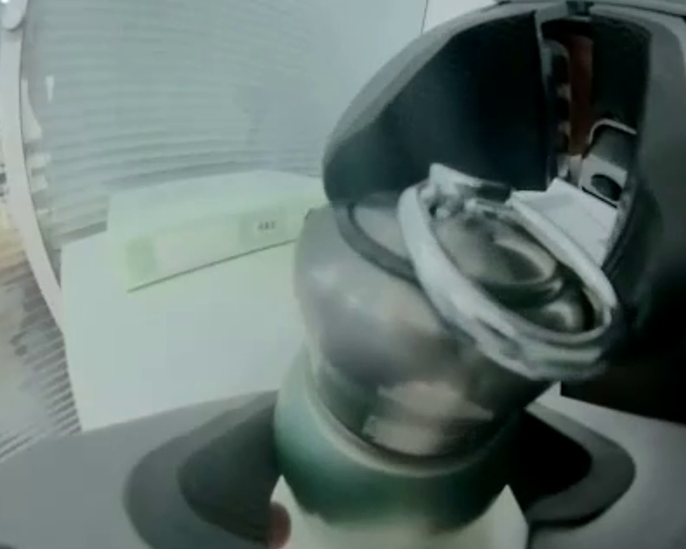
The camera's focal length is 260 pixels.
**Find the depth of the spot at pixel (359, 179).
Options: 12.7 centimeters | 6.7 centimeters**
6.7 centimeters

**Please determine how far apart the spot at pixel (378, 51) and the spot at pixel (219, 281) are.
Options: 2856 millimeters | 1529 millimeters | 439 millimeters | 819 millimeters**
819 millimeters

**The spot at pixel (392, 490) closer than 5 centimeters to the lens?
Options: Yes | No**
No

